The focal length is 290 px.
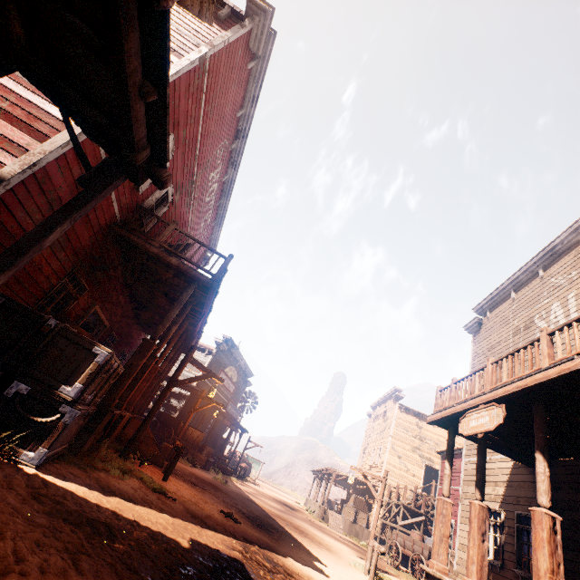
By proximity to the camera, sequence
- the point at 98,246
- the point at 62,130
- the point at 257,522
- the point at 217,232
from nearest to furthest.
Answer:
the point at 62,130, the point at 98,246, the point at 257,522, the point at 217,232

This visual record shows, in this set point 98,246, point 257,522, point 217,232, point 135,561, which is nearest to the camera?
point 135,561

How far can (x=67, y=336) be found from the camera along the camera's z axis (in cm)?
475

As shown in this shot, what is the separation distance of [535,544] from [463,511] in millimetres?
8197

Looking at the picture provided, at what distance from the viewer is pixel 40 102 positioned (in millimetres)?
5199

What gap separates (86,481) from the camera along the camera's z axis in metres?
4.67

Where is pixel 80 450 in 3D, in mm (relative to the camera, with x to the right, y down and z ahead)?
(-4293, 3291, 5934)

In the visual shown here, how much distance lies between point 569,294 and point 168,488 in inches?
554

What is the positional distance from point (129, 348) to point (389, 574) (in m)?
16.6

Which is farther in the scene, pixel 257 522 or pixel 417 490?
pixel 417 490

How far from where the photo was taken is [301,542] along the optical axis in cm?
914

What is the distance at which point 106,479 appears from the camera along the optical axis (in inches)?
209

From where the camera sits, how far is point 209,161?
12.0 metres

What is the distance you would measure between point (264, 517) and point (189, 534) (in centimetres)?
705

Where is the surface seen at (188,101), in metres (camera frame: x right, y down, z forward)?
(-2.80, -5.19, 7.96)

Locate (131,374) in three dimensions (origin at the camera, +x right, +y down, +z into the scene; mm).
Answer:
(-3743, 2005, 6863)

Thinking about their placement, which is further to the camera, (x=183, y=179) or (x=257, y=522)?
(x=183, y=179)

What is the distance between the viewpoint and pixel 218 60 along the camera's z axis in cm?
824

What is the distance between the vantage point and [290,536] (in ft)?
30.7

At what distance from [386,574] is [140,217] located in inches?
643

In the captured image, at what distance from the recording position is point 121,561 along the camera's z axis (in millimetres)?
2902

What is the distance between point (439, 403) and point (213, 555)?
8374 millimetres
